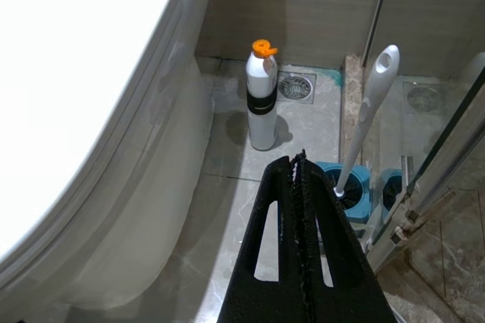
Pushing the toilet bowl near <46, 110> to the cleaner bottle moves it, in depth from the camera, farther
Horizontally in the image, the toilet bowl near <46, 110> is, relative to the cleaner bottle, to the left.
